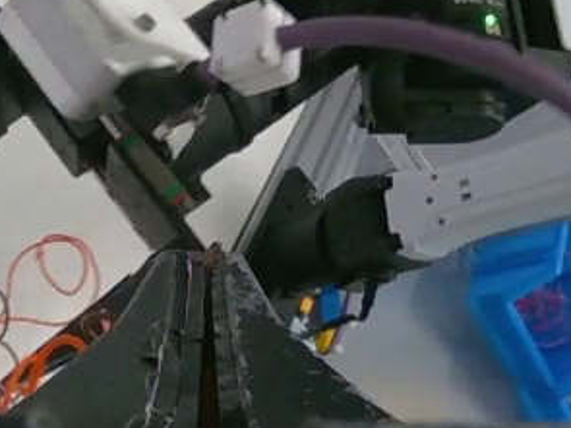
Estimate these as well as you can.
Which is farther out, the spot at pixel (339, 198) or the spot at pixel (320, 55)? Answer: spot at pixel (339, 198)
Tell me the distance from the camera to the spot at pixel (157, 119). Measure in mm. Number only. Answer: 273
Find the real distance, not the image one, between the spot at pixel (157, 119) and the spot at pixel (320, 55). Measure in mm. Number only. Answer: 86
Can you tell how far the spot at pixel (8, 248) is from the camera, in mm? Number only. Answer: 541
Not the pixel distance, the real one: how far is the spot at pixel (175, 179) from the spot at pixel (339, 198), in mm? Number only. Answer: 426
